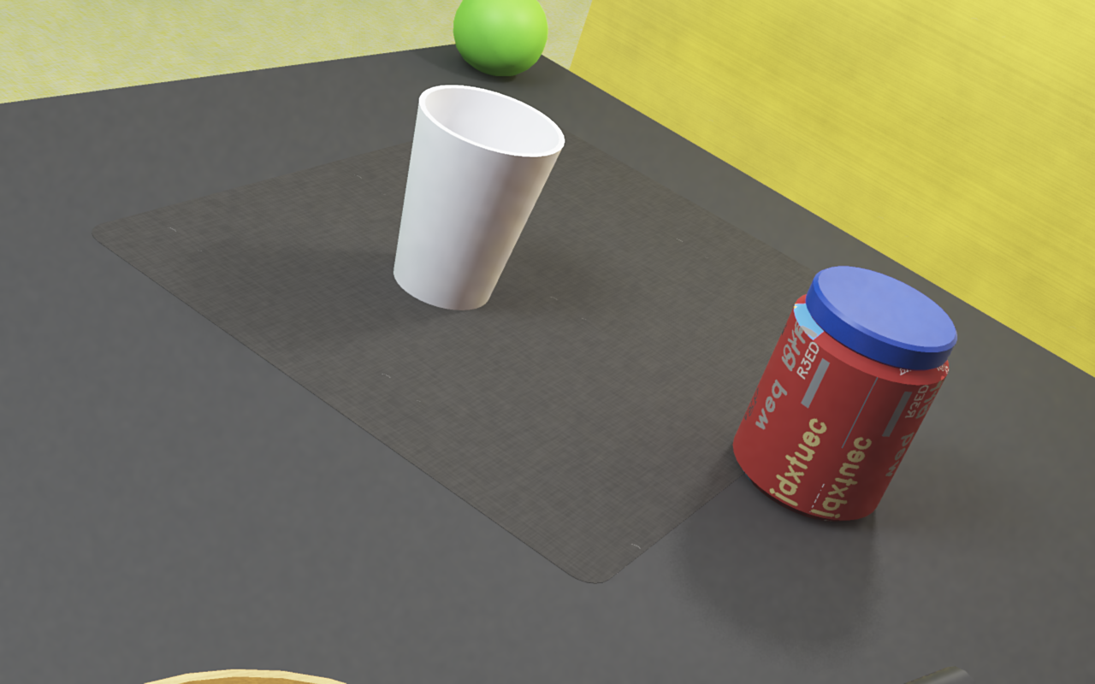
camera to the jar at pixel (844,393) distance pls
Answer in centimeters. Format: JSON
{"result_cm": 75.4}
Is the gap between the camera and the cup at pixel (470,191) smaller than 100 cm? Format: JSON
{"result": true}
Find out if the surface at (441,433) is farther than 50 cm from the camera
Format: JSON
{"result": true}
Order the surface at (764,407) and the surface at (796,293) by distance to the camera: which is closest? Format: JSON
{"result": "surface at (764,407)"}
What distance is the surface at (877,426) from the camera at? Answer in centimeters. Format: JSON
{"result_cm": 76.1}
